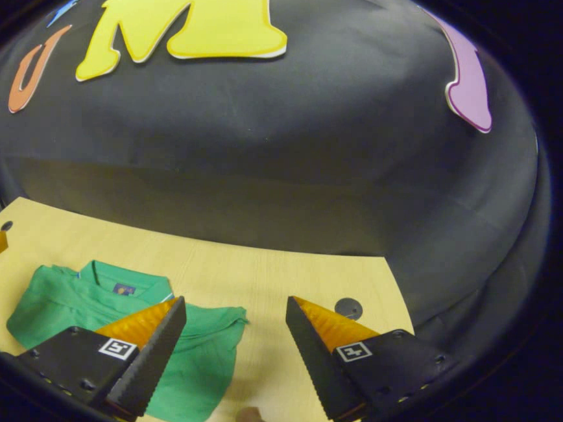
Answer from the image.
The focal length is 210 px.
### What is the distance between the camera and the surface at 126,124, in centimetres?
20.6 cm

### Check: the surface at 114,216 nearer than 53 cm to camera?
yes

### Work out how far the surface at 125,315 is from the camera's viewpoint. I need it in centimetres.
19.2 cm

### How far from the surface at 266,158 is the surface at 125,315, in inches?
12.5 in

